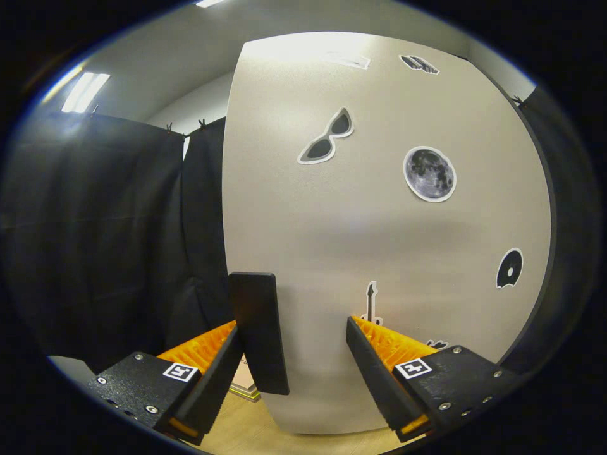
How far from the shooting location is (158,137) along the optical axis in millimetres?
767

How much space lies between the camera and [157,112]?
3.963ft

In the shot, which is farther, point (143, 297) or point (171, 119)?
point (171, 119)

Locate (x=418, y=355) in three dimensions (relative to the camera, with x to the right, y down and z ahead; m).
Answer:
(0.062, 0.076, 0.076)

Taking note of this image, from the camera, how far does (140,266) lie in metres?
0.68

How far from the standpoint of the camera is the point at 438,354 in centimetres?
6.5

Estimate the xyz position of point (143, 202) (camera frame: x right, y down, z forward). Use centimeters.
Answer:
(-71.4, -13.9, 72.1)

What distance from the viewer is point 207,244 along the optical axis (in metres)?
0.89

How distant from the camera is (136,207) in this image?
0.69m

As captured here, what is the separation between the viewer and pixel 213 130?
89.6 centimetres

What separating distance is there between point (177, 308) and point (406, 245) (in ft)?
3.41

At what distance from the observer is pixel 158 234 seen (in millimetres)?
787

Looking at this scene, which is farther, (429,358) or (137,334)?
(137,334)

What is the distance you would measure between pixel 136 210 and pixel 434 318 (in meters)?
1.02

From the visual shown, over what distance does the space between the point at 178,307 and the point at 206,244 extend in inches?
15.48

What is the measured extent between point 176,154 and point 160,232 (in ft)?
1.62

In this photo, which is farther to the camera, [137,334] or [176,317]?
[176,317]
